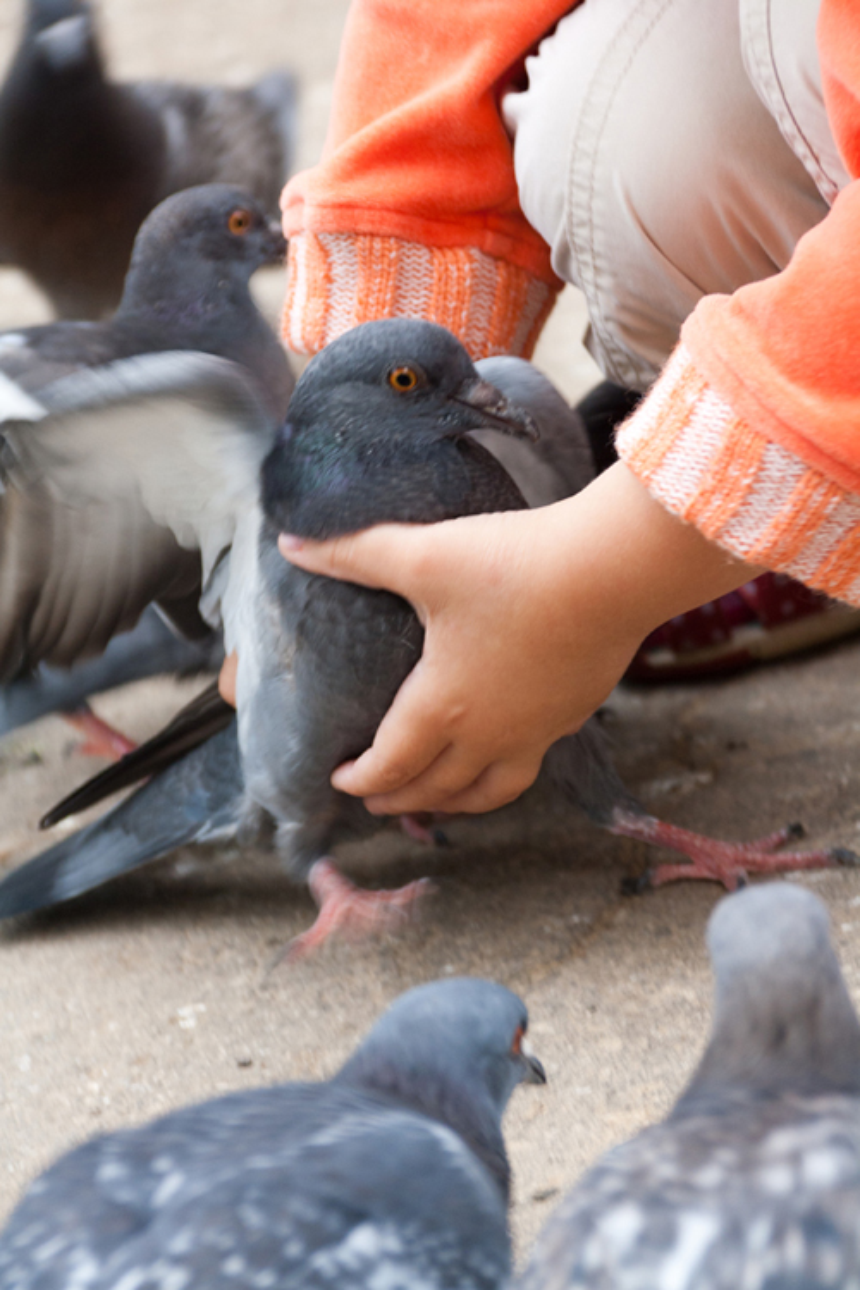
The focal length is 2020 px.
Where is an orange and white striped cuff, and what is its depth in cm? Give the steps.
Pixel: (408, 291)
Edge pixels: (288, 281), (549, 305)
Size in pixels = √((549 - 288)² + (305 - 281)²) = 262 px
Physical size ≈ 6.5 cm
Distance from the camera = focal length · physical size / size in pixels = 2020 · 6.5 / 262 = 50.1 cm
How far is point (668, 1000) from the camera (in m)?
0.418
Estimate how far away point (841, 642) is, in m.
0.579
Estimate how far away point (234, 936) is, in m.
0.485
